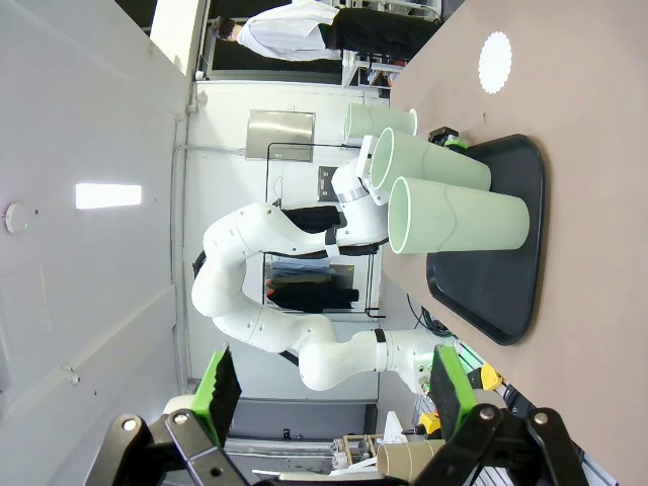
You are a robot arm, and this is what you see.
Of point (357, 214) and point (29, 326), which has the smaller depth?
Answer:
point (357, 214)
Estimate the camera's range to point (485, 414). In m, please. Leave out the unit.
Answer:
0.09
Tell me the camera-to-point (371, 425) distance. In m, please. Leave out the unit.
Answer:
4.32
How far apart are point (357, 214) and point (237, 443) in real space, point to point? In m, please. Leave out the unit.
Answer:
3.97
